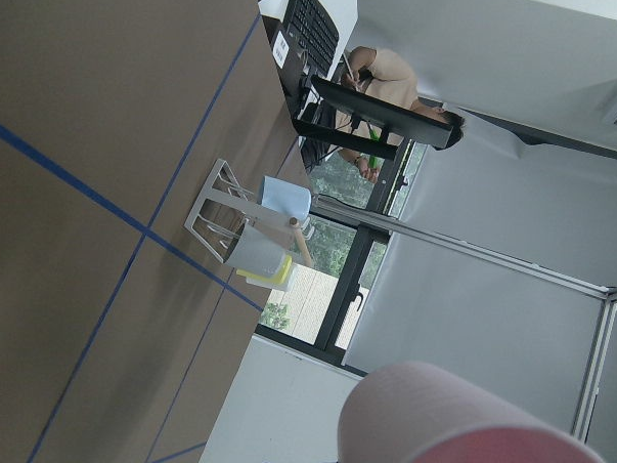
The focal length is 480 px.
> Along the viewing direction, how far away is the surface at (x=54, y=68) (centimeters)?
43.2
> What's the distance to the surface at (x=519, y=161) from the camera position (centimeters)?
285.1
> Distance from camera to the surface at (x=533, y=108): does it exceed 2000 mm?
Yes
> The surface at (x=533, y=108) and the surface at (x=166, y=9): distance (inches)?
103.3
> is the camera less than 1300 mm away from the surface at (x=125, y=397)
Yes
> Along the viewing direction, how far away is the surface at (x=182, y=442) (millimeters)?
1121
